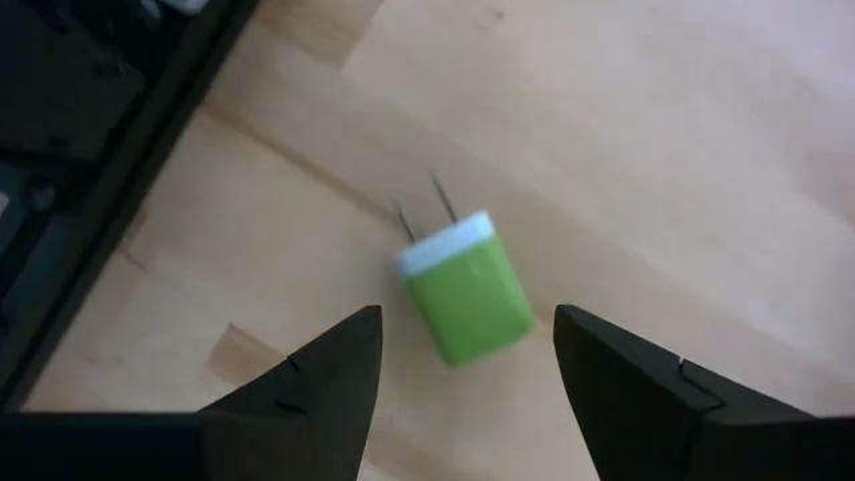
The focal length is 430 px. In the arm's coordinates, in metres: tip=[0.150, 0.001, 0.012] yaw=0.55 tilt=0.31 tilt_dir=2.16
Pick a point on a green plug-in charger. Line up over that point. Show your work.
Green plug-in charger: pixel (466, 297)
Where the gripper would land: (471, 320)
Error right in the image ≈ -0.001 m
Error up in the image ≈ 0.006 m
Image right, in the arm's axes = (cos(yaw), sin(yaw)) = (cos(0.55), sin(0.55)) = (0.853, 0.523)
Image up, in the arm's axes = (-sin(yaw), cos(yaw)) = (-0.523, 0.853)
Move = error right × image right + error up × image up = -0.001 × (0.853, 0.523) + 0.006 × (-0.523, 0.853) = (-0.004, 0.005) m
Target = tip + move = (0.150, 0.001) + (-0.004, 0.005) = (0.146, 0.006) m
Distance to move = √((-0.004)² + 0.005²) = 0.006 m
Already lined up (within 0.02 m)? 0.006 < 0.02, so yes
